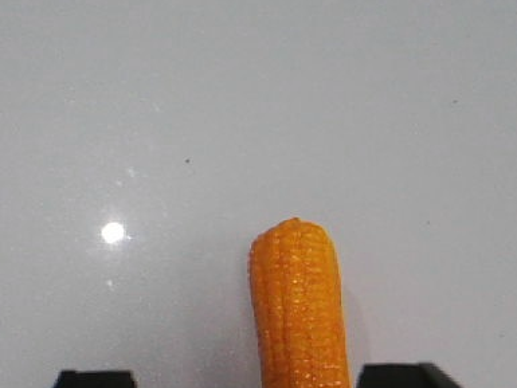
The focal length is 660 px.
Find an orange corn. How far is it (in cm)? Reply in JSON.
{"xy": [301, 367], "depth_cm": 28.0}
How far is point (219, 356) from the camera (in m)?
0.335
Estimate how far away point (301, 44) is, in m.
0.427
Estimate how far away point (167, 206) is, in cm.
38.0
